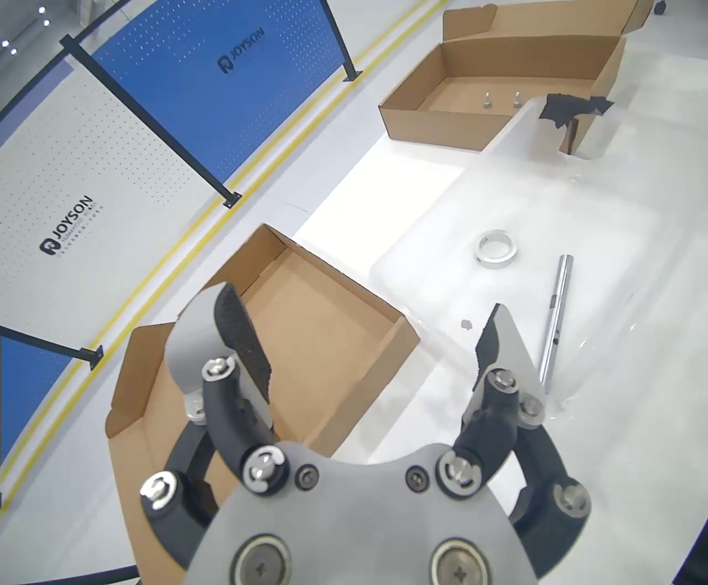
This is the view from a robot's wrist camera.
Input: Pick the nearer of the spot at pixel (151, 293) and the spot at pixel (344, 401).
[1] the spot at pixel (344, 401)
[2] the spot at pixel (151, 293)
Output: [1]
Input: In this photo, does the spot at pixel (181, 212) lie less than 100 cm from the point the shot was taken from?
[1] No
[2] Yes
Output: [1]
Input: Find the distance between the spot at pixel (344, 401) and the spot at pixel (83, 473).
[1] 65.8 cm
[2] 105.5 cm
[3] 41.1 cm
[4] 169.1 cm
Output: [4]
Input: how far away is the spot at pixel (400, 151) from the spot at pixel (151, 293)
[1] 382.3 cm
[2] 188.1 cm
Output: [2]
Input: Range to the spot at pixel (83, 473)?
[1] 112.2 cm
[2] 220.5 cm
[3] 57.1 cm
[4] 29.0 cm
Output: [1]
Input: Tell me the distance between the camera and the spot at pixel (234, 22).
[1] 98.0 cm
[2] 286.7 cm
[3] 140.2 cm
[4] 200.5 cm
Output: [3]
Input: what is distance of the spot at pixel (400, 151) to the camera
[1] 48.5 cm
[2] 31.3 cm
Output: [1]
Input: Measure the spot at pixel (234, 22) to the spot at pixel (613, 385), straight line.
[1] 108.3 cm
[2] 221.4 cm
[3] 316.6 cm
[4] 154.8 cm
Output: [2]
